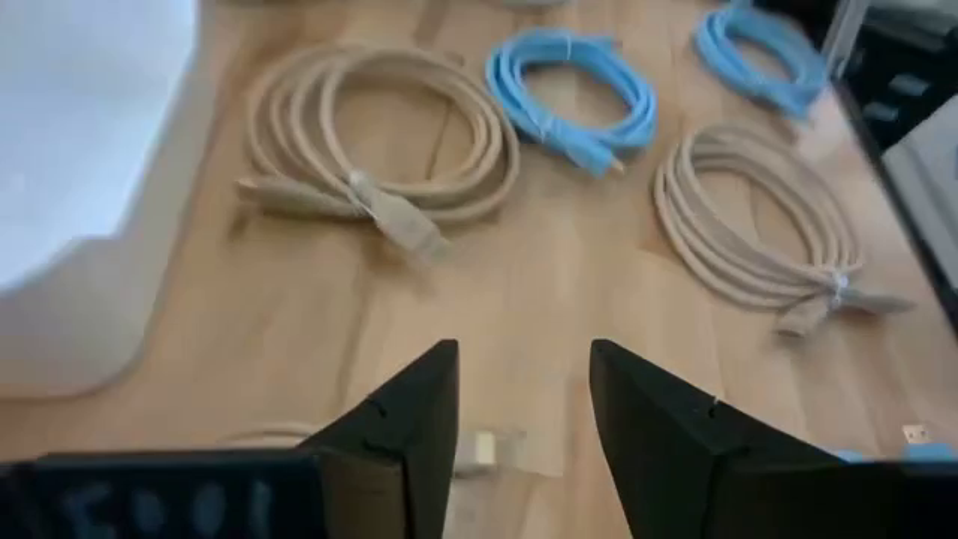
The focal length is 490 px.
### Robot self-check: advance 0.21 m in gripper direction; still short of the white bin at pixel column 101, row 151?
nope

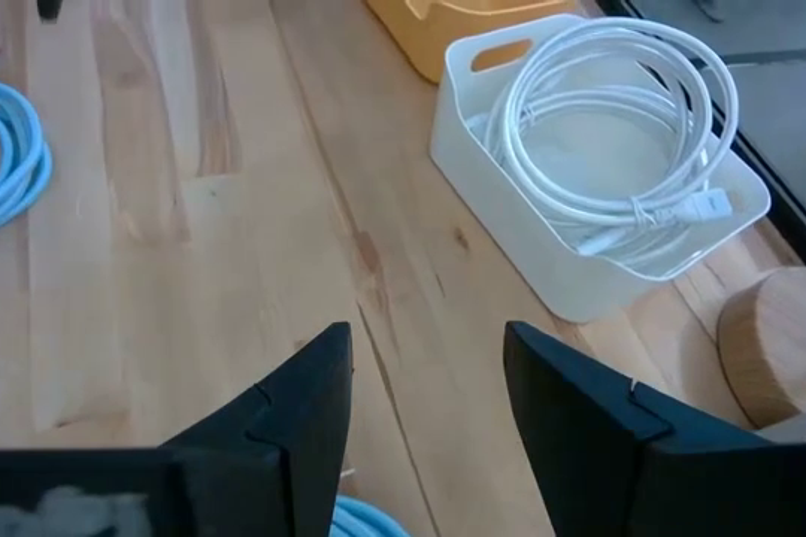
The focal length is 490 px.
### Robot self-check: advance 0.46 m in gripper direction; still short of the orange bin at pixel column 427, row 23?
nope

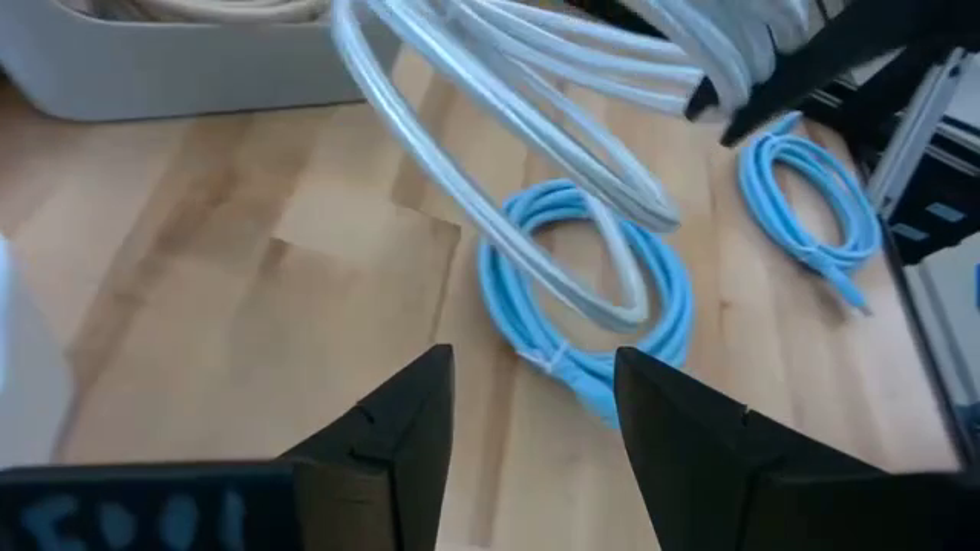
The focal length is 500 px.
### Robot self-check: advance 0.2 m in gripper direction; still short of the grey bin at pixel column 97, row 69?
nope

